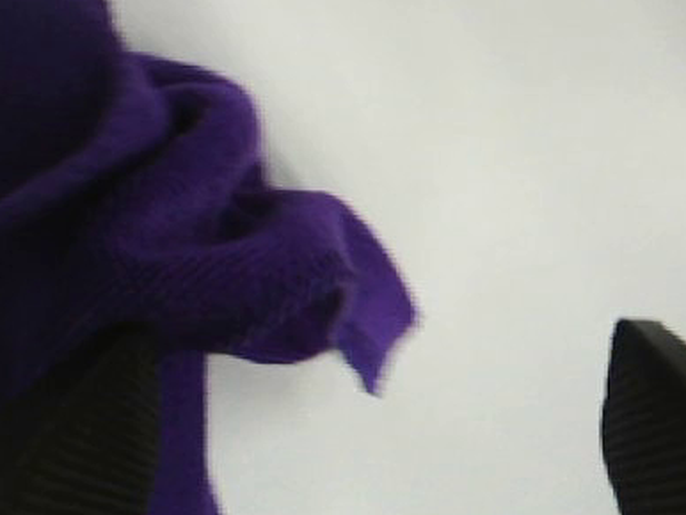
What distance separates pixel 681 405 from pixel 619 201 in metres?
0.17

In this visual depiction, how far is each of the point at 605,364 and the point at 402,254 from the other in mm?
77

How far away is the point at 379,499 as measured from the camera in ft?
0.74

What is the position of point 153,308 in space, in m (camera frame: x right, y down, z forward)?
(-0.026, 0.007, 0.124)

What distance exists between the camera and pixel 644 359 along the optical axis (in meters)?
0.11

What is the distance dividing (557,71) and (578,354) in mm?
81

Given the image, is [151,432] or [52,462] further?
[151,432]

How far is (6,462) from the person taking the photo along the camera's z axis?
86 millimetres

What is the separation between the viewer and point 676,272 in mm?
271

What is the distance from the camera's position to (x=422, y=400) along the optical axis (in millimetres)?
231

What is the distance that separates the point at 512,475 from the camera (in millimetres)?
246

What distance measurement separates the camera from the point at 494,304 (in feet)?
0.79

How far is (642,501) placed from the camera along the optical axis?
11.1 cm

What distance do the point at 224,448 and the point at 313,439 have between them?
22 millimetres

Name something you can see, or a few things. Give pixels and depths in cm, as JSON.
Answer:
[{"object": "towel", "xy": [9, 142], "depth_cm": 14.7}]

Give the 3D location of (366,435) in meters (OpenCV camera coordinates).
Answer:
(0.006, 0.044, 0.223)

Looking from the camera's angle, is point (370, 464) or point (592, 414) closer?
point (370, 464)

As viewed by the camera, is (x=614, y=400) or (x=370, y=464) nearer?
(x=614, y=400)
